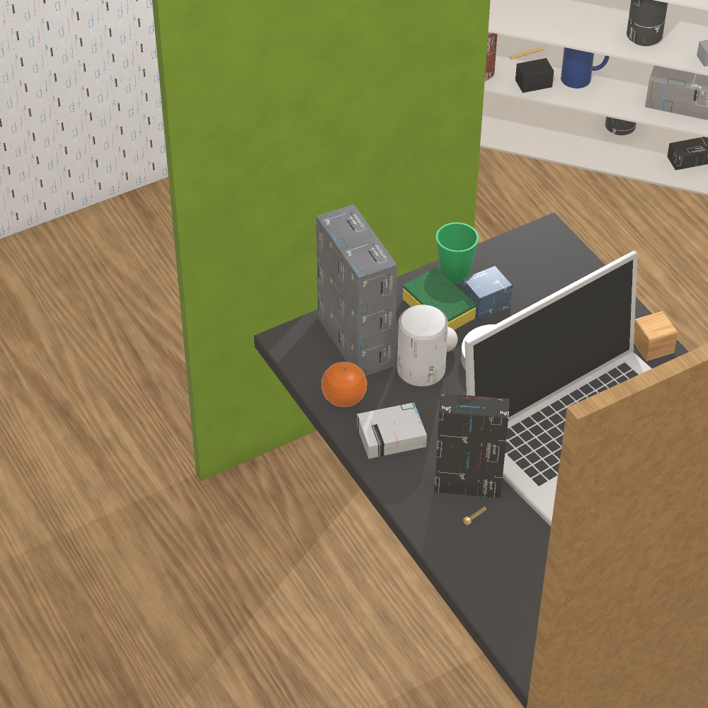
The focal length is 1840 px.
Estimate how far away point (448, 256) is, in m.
2.907
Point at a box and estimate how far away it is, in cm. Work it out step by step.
Pixel: (391, 430)
Opposite edges: (360, 436), (422, 424)
Size in the image = √((422 - 360)² + (436 - 424)²) = 63 px
Real size ≈ 9.4 cm
Distance = focal length · real size / size in the image = 1840 · 9.4 / 63 = 274.5 cm
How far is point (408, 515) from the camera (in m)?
2.637
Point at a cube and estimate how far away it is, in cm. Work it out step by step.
Pixel: (655, 335)
Opposite edges: (634, 342), (675, 329)
Size in the image = √((675 - 634)² + (342 - 329)²) = 43 px
Real size ≈ 6.8 cm
Distance = focal length · real size / size in the image = 1840 · 6.8 / 43 = 291.0 cm
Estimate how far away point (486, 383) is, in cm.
266.1
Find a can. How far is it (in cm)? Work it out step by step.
Pixel: (422, 345)
Opposite edges: (420, 386), (424, 305)
Size in the image = √((424 - 420)² + (386 - 305)²) = 81 px
Real size ≈ 12.5 cm
Distance = focal length · real size / size in the image = 1840 · 12.5 / 81 = 284.0 cm
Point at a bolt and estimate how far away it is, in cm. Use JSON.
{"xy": [475, 515], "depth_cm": 262.9}
